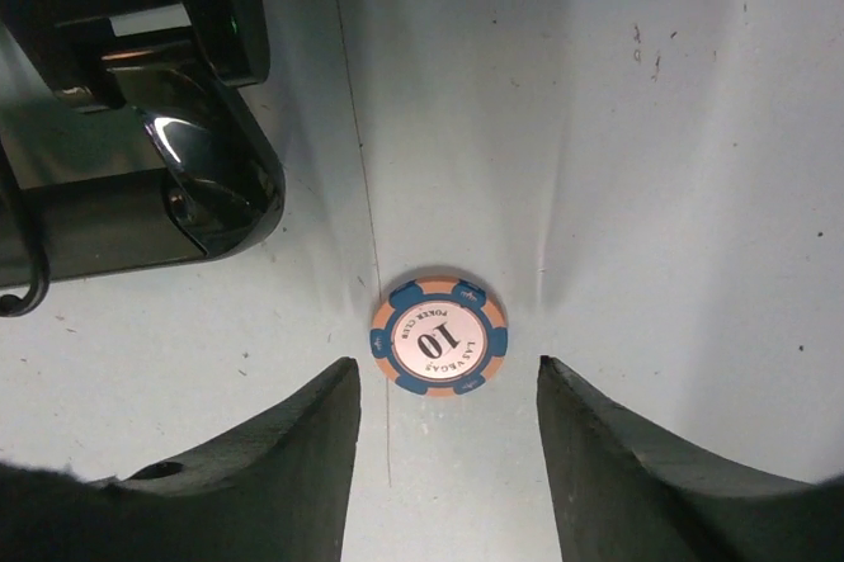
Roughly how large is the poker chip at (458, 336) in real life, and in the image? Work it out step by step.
True size ~ 4.0 cm
Edge pixels: (369, 336), (507, 336)
Apparent size = 507 - 369 = 138 px
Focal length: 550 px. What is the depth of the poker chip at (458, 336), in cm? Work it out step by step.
Distance from the camera = focal length * true size / apparent size = 550 * 4.0 / 138 = 15.9 cm
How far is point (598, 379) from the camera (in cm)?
16.9
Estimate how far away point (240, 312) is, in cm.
15.9
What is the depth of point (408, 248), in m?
0.148
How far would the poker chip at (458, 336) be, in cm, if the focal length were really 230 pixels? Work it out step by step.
Distance from the camera = focal length * true size / apparent size = 230 * 4.0 / 138 = 6.7 cm
